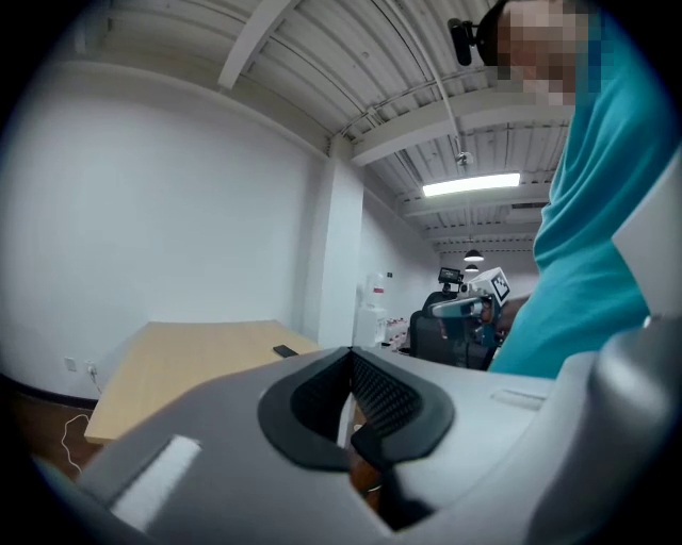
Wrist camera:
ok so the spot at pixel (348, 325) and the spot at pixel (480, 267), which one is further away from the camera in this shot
the spot at pixel (480, 267)
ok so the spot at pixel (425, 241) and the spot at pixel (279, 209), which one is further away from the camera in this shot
the spot at pixel (425, 241)
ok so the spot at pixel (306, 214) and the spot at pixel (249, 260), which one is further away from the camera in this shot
the spot at pixel (306, 214)
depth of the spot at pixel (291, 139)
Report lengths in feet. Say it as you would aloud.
four feet
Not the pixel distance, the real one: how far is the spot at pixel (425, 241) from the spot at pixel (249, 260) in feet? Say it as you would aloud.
sixteen feet
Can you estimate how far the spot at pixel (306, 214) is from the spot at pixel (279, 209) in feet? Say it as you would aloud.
one foot
